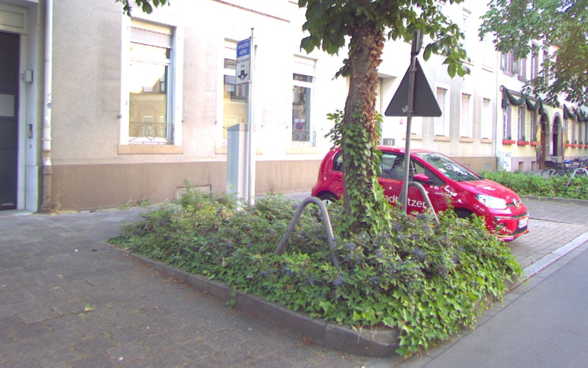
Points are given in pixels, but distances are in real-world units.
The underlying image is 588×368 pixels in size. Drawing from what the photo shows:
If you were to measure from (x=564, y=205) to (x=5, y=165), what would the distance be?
42.6 ft

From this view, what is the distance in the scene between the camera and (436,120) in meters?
18.6

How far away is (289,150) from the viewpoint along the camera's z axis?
12331mm

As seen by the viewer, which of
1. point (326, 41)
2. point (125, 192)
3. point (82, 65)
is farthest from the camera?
point (125, 192)

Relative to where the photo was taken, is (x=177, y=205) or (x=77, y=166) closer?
(x=177, y=205)

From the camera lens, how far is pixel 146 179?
9.17 m

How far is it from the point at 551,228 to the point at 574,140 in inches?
1253

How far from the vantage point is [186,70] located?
31.9 feet

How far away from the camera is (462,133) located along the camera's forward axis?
809 inches

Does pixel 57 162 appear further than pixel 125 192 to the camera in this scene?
No

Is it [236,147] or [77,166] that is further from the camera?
[77,166]

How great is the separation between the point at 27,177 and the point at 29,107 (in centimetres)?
122

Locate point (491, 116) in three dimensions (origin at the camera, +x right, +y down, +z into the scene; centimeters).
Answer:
(982, -326, 2336)

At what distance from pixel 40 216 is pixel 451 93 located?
16.8 meters

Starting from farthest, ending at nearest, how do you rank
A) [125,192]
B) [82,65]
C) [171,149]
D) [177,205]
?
1. [171,149]
2. [125,192]
3. [82,65]
4. [177,205]

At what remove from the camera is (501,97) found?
77.7ft

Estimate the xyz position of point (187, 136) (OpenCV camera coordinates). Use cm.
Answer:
(-234, -100, 992)

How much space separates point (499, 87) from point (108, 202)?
2115cm

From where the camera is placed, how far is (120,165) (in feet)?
28.7

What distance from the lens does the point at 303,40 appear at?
573 cm

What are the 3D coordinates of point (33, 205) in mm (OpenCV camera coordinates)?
(-4567, 361, 7827)

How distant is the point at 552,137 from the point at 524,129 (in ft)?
18.5

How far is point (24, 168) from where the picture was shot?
7.96 metres
